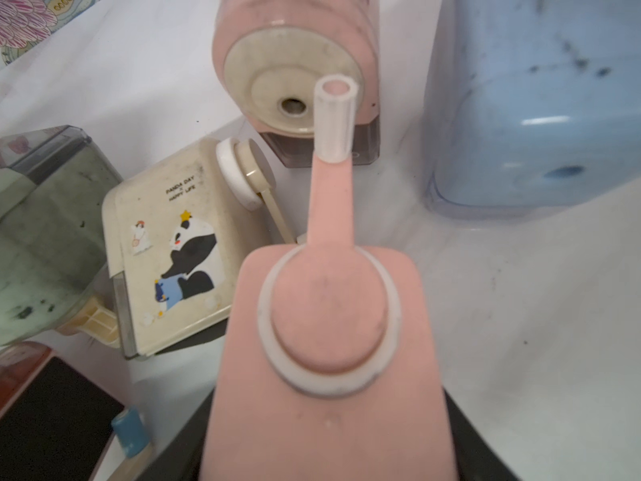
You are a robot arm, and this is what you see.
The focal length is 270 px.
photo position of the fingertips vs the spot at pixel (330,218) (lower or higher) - Lower
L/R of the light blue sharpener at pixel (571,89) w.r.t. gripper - Right
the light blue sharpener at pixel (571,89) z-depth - 2.2 inches
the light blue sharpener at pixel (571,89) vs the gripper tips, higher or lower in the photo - Higher
